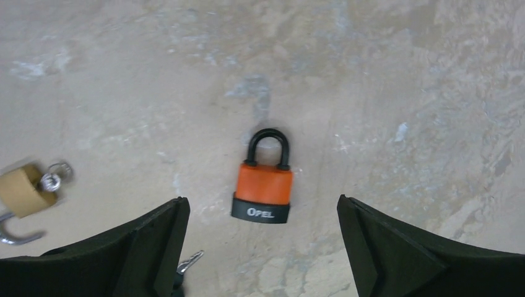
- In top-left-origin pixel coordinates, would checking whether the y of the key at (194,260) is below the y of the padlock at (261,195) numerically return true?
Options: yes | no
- no
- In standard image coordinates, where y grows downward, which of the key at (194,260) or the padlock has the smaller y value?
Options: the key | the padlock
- the padlock
